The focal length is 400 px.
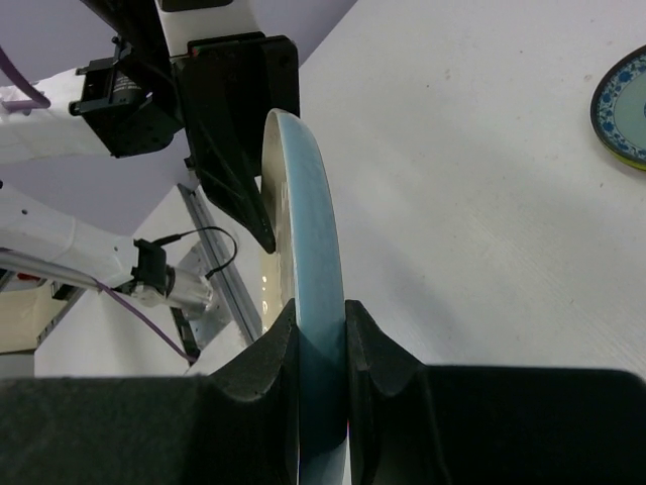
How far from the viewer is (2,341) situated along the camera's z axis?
105.7 centimetres

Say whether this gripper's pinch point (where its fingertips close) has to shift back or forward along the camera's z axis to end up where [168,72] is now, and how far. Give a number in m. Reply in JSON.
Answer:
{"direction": "forward", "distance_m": 0.158}

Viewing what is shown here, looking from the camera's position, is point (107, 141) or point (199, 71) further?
point (107, 141)

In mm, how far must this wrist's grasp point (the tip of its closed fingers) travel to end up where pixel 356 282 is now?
402

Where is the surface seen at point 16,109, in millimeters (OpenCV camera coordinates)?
(-259, -113, 327)

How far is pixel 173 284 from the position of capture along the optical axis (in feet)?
2.10

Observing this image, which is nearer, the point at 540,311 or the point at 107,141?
the point at 107,141

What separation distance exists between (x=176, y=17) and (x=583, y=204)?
418mm

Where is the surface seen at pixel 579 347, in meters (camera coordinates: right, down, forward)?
(0.244, 0.099, 0.381)

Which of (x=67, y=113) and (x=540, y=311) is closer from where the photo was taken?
(x=67, y=113)

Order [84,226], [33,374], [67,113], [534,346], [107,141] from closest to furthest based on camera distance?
1. [67,113]
2. [107,141]
3. [534,346]
4. [84,226]
5. [33,374]

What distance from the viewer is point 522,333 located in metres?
0.41

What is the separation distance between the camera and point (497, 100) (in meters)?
0.52

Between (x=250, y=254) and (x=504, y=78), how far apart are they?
467mm

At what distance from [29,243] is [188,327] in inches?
12.05

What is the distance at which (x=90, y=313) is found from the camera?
917 millimetres

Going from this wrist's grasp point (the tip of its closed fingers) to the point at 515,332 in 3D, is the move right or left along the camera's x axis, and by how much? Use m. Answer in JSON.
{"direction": "right", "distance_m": 0.200}

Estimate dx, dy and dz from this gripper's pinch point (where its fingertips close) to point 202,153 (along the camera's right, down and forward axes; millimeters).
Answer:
(-81, -84, 113)

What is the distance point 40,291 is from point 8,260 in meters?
0.81

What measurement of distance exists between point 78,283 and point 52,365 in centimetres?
55.9

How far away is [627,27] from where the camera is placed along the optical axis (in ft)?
1.49

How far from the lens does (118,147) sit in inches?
13.52

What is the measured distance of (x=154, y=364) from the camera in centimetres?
72.6

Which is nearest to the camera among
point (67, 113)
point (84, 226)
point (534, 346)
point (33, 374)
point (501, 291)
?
point (67, 113)

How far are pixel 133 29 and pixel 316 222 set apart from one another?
0.784 feet

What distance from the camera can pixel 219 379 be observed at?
75 millimetres

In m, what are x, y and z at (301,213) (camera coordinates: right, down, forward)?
(-0.008, -0.009, 0.118)
